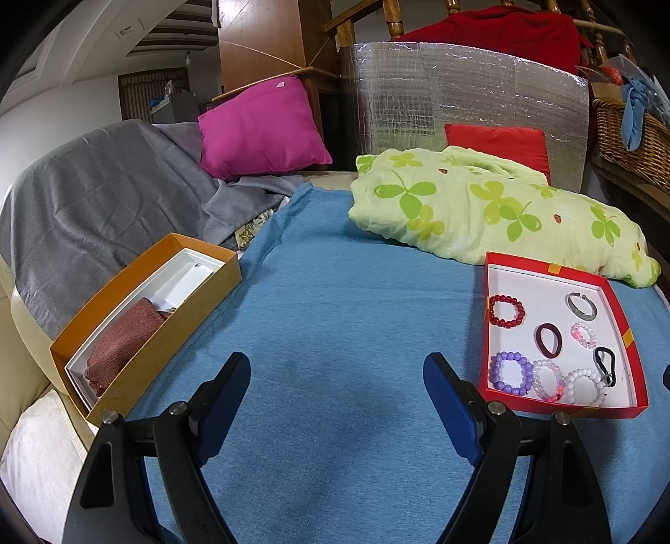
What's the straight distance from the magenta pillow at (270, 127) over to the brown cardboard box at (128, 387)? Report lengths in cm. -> Around 70.8 centimeters.
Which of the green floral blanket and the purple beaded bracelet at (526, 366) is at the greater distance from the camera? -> The green floral blanket.
